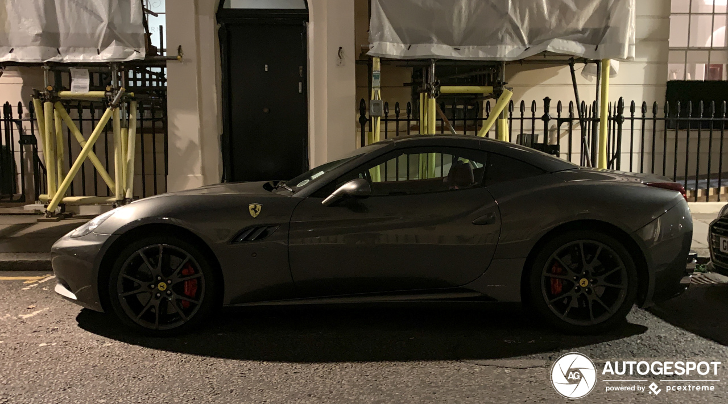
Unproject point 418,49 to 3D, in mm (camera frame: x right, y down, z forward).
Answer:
(700, -1943, 7430)

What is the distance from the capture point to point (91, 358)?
3.56 m

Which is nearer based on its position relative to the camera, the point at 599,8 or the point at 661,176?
the point at 661,176

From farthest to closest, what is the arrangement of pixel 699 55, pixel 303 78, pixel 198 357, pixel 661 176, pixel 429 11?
pixel 699 55 > pixel 303 78 > pixel 429 11 > pixel 661 176 > pixel 198 357

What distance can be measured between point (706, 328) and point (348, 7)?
20.7ft

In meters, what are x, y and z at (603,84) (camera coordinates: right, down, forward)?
(3.25, -1.60, 7.93)

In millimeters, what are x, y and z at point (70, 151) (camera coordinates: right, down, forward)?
(-4657, -804, 9258)

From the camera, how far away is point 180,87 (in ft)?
28.0

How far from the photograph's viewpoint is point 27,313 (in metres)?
4.49

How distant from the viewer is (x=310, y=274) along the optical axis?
3811 mm

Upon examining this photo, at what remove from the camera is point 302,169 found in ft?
30.5

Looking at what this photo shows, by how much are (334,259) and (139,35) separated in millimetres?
5574

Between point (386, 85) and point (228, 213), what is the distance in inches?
265

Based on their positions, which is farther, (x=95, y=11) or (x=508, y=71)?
(x=508, y=71)

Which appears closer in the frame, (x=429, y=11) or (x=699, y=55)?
(x=429, y=11)

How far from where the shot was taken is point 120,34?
780 centimetres

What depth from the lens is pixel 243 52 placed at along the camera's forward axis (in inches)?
354

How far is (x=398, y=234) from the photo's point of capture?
3809 millimetres

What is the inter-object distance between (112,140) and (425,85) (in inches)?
212

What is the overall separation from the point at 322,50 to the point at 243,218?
5391 millimetres

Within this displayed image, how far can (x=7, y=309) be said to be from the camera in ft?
15.0

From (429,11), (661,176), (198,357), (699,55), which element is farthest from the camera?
(699,55)

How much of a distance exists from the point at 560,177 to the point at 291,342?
214 centimetres
